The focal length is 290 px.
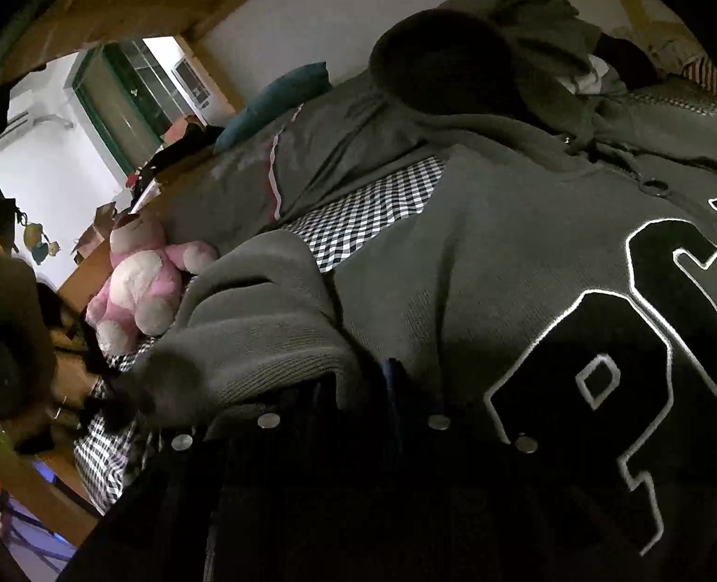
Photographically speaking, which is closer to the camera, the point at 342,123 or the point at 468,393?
the point at 468,393

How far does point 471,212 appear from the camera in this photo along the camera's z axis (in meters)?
0.152

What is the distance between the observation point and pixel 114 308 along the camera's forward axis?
373mm

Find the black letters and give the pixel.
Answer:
(641,328)

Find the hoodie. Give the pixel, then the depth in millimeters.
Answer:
(478, 253), 135 millimeters

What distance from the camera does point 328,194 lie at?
402 mm

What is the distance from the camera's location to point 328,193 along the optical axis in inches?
15.84

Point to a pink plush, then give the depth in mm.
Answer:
(139, 281), 399 mm

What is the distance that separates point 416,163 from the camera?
0.348 m

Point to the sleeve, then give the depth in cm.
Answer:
(260, 328), 13.1 cm

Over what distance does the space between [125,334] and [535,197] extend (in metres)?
0.560

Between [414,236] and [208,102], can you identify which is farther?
[208,102]

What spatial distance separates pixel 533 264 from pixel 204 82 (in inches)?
55.40

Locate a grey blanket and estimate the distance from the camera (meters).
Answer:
[315,147], 0.398 meters

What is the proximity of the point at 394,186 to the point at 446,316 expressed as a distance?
0.243m

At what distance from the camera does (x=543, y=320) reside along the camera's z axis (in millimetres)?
93

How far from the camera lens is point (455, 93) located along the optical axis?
0.262 m

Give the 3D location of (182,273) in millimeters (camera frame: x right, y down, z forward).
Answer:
(-347, -37, 485)

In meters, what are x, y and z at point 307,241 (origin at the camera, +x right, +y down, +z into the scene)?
(-0.059, -0.058, 0.322)

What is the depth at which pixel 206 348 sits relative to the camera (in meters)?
0.128

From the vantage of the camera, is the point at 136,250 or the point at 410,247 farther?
the point at 136,250

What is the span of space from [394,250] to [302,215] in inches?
11.57

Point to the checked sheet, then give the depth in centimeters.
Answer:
[362,221], 29.0 centimeters
